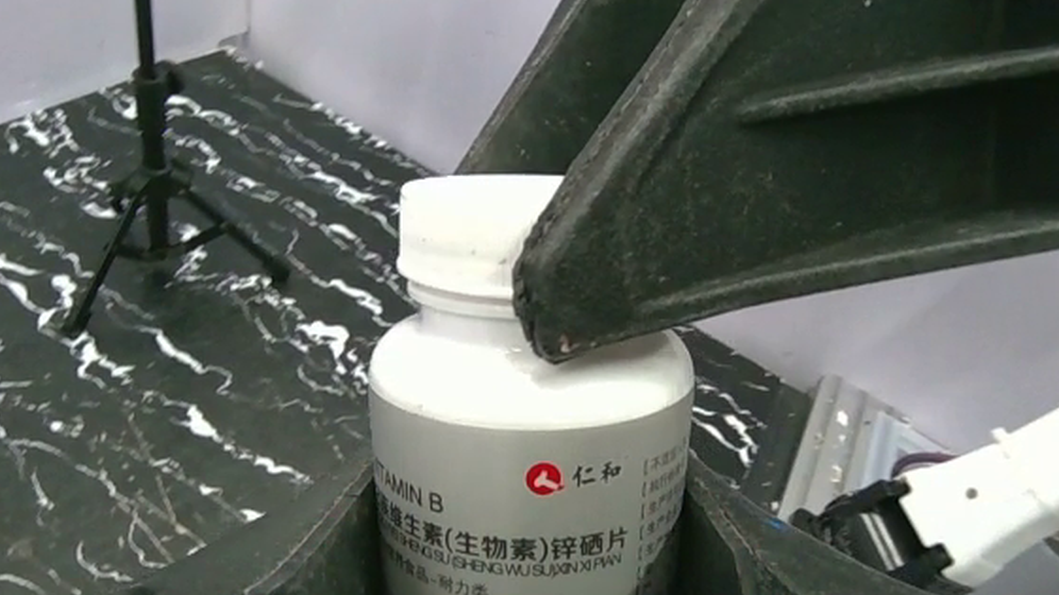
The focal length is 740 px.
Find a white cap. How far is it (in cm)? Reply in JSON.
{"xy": [467, 223], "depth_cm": 9.3}
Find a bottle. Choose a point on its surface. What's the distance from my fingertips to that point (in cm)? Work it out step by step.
Where the fingertips would meet: pixel (529, 463), depth ~ 14.9 cm
Bottle: pixel (529, 475), depth ~ 9.6 cm
Ahead = object depth - fingertip depth = 9.6 - 14.9 = -5.3 cm
Right of the fingertips ~ 0.1 cm
Down from the fingertips ~ -0.5 cm
Distance = sqrt(ahead**2 + right**2 + down**2) = sqrt((-5.3)**2 + 0.1**2 + (-0.5)**2) = 5.3 cm
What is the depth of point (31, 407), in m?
0.476
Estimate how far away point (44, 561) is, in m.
0.418
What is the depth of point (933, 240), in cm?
9.8
